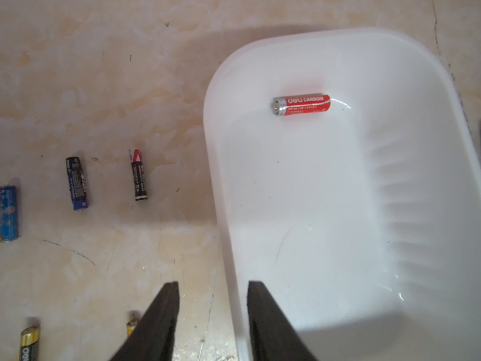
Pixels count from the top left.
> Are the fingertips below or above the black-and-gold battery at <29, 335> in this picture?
Above
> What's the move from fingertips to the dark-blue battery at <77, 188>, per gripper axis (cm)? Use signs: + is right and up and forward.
-11.3, 0.4, 8.6
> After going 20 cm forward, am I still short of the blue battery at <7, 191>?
No
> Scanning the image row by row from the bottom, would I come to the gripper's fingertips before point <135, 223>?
Yes
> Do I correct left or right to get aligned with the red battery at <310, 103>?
right
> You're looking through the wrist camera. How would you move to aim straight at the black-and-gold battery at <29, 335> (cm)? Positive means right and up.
-14.1, -8.4
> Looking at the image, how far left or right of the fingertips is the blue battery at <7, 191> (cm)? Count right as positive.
-16.8
